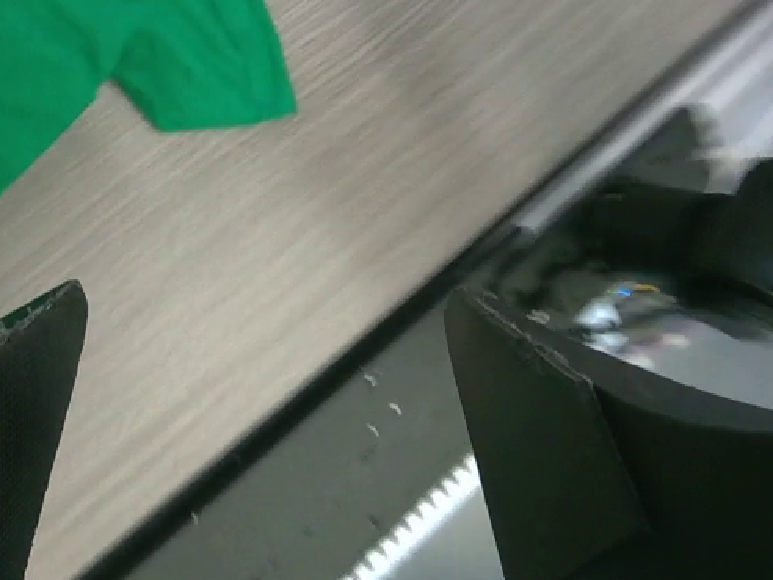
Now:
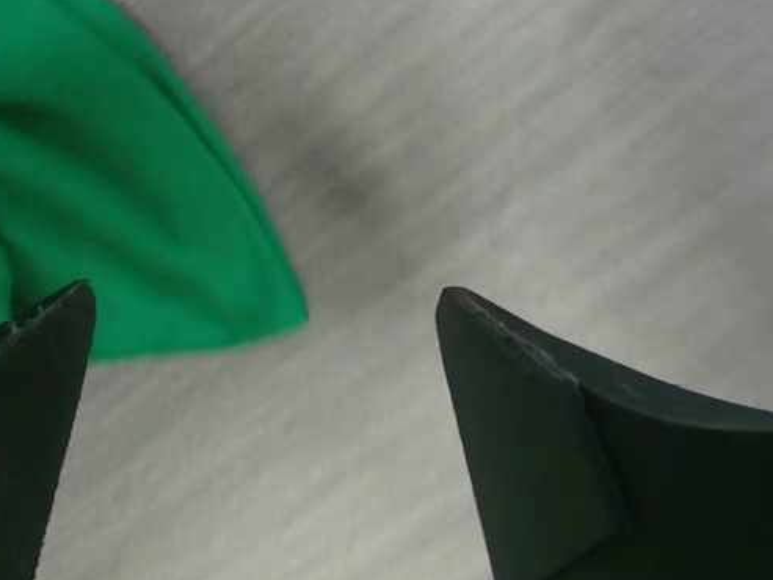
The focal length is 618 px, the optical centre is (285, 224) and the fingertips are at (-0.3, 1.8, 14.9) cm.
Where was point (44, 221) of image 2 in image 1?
[180, 27]
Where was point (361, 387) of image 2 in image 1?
[319, 161]
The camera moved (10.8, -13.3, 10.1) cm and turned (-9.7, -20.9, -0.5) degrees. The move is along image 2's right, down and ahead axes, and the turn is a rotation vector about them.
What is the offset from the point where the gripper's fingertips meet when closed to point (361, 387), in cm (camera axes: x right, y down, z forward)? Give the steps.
In image 1: (319, 161)
Lens distortion: small
Corrected for the turn = (319, 161) rotated by (9.7, 20.9, 0.5) degrees = (568, 41)
Parallax in y = 41 - 387 = -346 px
Pixels from centre = 41 - 224 = -183 px
Depth = (focal length * move down - pixels from centre * move ahead) / parallax = (618 * (-13.3) - (-183) * 10.1) / (-346) = (-8219.4 - (-1848.3)) / (-346) = -6371.1 / (-346) = 18.4 cm
Right of the camera = (x - centre x) * depth / focal length = (361 - 285) * 18.4 / 618 = 2.3 cm
Down from the camera = (y - centre y) * depth / focal length = (387 - 224) * 18.4 / 618 = 4.9 cm
Offset = (right, down, depth) - fingertips = (2.3, 4.9, 18.4) - (-0.3, 1.8, 14.9) = (2.6, 3.1, 3.5) cm
Between the fingers? no
